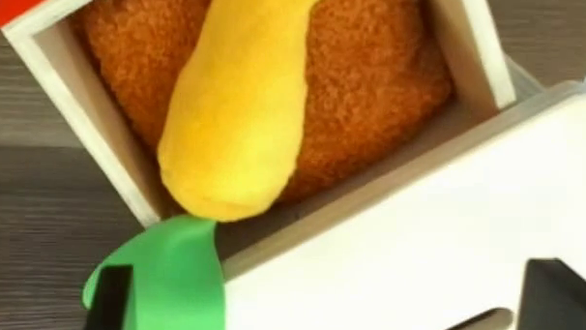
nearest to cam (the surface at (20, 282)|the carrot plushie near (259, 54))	The carrot plushie near (259, 54)
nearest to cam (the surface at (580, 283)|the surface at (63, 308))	The surface at (580, 283)
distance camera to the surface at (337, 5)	21.6 cm
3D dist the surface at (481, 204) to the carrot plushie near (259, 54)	7.9 cm
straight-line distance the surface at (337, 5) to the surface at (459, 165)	5.9 cm
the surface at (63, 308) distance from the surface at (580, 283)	26.3 cm
